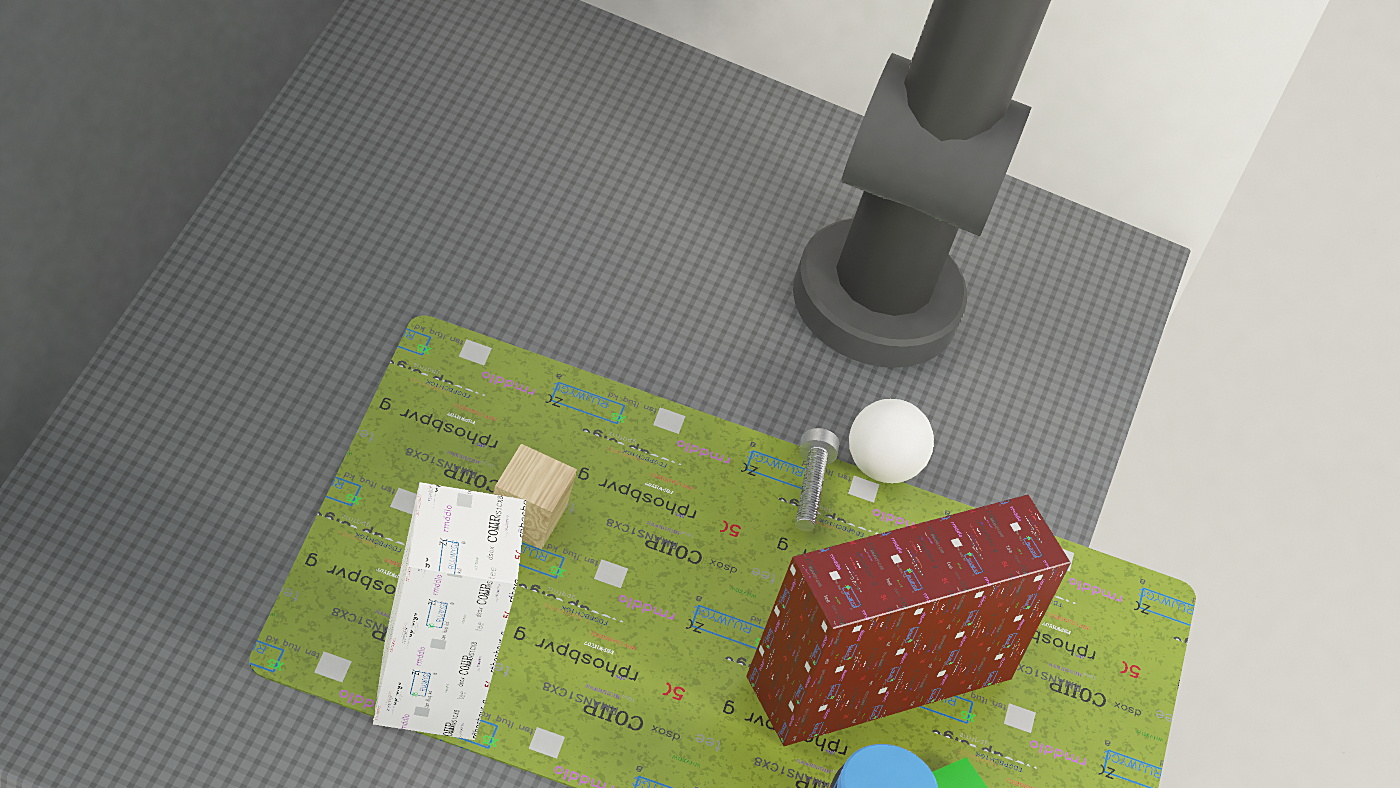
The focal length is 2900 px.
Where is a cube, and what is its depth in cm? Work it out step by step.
Position in the image: (539, 491)
Endpoints: (499, 479), (562, 511)
Size in the image = √((562 − 499)² + (511 − 479)²) = 71 px
Actual size ≈ 5.3 cm
Depth = focal length × actual size ÷ size in the image = 2900 × 5.3 ÷ 71 = 216.5 cm
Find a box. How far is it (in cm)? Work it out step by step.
Position in the image: (449, 610)
Endpoints: (394, 600), (505, 624)
Size in the image = √((505 − 394)² + (624 − 600)²) = 114 px
Actual size ≈ 7.6 cm
Depth = focal length × actual size ÷ size in the image = 2900 × 7.6 ÷ 114 = 193.3 cm
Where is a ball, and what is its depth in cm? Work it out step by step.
Position in the image: (891, 440)
Endpoints: (861, 411), (920, 470)
Size in the image = √((920 − 861)² + (470 − 411)²) = 83 px
Actual size ≈ 6.6 cm
Depth = focal length × actual size ÷ size in the image = 2900 × 6.6 ÷ 83 = 230.6 cm
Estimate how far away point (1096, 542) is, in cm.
316.5
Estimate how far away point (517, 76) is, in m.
2.52
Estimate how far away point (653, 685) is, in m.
2.13
